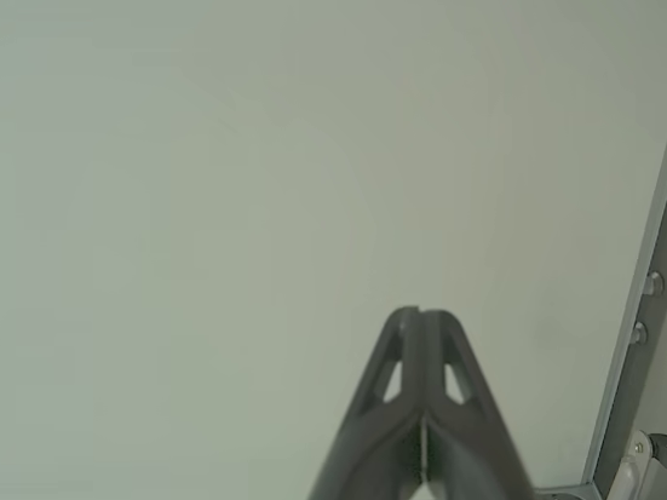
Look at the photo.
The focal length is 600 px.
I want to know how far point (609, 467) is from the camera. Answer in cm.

Approximately 96.3 centimetres.

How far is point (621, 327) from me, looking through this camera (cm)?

Approximately 80.9 centimetres.

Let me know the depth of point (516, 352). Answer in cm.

Approximately 82.9 centimetres.

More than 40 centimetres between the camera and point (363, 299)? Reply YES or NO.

YES.

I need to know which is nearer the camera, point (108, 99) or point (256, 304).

Point (108, 99).

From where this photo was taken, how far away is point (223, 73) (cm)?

Approximately 65.7 centimetres.

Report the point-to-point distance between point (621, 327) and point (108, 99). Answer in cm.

Approximately 71.9 centimetres.

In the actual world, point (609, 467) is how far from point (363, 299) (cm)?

Approximately 56.3 centimetres.

